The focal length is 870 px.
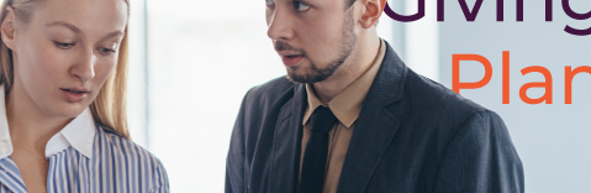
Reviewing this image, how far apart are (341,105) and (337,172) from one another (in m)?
0.12

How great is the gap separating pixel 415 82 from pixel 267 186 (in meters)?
0.33

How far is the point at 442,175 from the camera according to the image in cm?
137

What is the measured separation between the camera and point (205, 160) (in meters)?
4.11

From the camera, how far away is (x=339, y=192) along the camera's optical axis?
56.3 inches

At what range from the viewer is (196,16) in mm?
4046

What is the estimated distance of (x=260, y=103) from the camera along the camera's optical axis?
1.71m

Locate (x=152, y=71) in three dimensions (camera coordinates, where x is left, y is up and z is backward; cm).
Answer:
(65, 11, -405)

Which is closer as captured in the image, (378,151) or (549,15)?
(378,151)

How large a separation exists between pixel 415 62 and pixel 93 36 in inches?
111

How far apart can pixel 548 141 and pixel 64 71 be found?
2.88 meters

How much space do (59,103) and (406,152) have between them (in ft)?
1.84

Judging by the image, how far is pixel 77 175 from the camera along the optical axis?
1.45 m

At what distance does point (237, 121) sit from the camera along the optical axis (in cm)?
176

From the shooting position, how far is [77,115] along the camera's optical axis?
147 centimetres

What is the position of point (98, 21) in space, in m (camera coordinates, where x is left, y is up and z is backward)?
(0.31, 0.12, -1.41)

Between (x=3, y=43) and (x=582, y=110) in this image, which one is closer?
(x=3, y=43)

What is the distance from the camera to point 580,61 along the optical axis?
3.84 m

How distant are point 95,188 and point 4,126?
6.8 inches

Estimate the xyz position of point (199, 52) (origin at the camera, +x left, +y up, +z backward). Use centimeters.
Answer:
(44, 20, -408)
